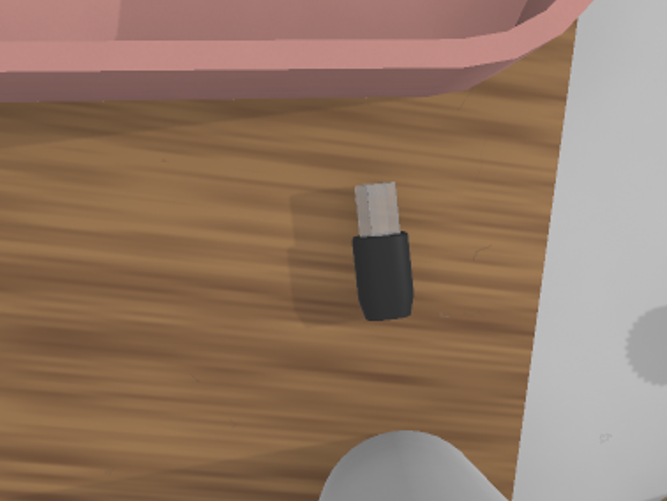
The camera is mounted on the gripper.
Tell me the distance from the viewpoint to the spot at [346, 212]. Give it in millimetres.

It's roughly 226 millimetres from the lens.

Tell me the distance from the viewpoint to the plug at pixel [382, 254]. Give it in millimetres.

It's roughly 214 millimetres from the lens.

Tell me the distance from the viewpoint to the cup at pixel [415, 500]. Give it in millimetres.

It's roughly 161 millimetres from the lens.

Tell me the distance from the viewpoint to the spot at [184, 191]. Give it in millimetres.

It's roughly 225 millimetres from the lens.

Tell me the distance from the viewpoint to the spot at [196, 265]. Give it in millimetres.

It's roughly 227 millimetres from the lens.

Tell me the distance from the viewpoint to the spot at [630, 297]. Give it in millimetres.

It's roughly 228 millimetres from the lens.

